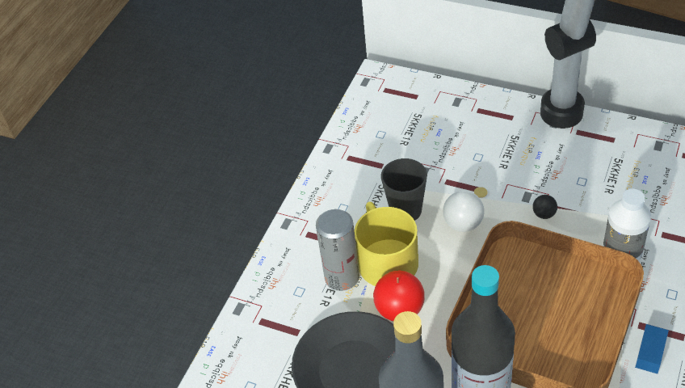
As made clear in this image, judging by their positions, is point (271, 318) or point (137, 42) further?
point (137, 42)

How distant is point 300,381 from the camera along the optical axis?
1.363m

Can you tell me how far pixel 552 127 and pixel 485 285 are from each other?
63.1 cm

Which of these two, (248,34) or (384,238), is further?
(248,34)

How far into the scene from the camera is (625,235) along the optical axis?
4.635ft

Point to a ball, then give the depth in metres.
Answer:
(463, 211), 1.488 metres

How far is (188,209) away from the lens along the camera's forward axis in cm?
250.0

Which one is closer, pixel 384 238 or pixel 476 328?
pixel 476 328

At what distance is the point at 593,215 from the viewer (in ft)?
5.028

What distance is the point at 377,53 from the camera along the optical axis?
183.9 cm

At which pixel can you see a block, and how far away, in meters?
[652, 348], 1.346 meters

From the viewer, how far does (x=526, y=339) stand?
54.92 inches

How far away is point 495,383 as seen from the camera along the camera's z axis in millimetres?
1216

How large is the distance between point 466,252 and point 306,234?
0.251m

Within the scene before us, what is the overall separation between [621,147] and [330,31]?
143.0 cm

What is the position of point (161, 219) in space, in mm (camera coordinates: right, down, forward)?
(-452, 64, 2487)

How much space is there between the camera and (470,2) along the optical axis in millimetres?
1674

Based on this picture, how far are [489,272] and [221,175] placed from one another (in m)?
1.539

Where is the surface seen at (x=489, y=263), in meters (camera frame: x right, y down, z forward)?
(0.219, 0.103, 1.487)
